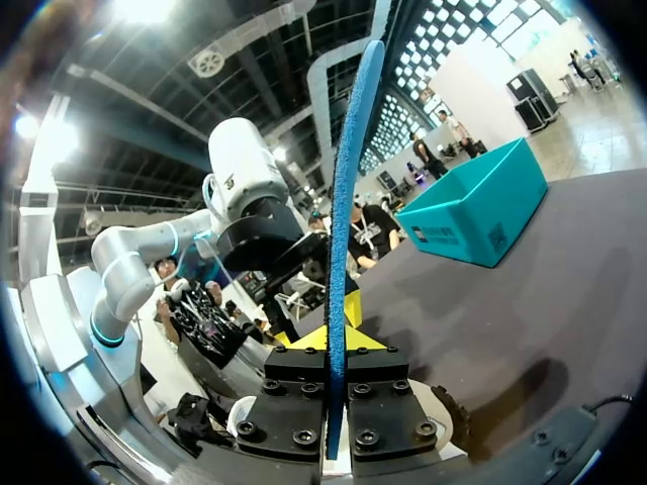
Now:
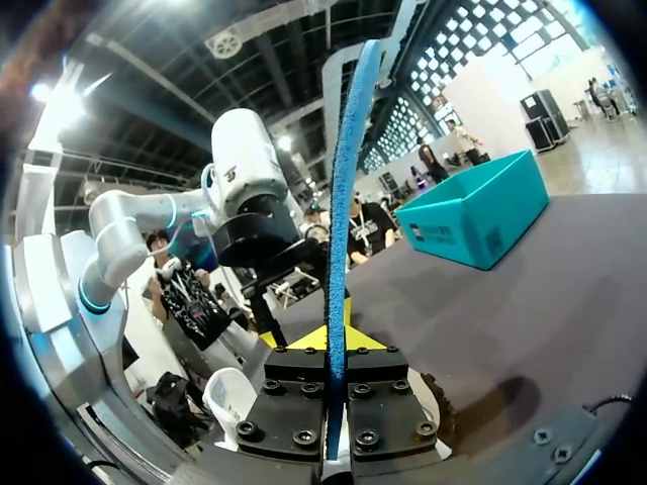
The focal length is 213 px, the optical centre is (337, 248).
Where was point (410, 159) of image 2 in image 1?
[406, 155]
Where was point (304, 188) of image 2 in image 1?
[304, 196]
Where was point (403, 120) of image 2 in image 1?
[394, 117]
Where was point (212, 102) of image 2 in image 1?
[202, 121]
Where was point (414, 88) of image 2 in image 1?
[401, 84]
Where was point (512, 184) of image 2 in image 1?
[509, 176]
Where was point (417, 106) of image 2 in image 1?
[405, 102]
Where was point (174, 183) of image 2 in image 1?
[174, 205]
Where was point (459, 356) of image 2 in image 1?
[471, 359]
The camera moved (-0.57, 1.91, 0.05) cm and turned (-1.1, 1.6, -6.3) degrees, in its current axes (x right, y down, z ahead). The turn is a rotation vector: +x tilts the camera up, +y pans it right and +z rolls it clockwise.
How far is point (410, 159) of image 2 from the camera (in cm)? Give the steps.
Match in image 1: (406, 155)
Lens distortion: too large to triangulate
Depth by eye ≈ 672.0 cm
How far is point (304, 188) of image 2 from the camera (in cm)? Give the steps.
Match in image 1: (304, 196)
Lens distortion: small
Without the rotation = (304, 196) rotated by (1.1, -1.6, 6.3) degrees = (304, 188)
Shift in x = 304 - 304 = 0 px, too small to triangulate
Depth by eye ≈ 750.9 cm
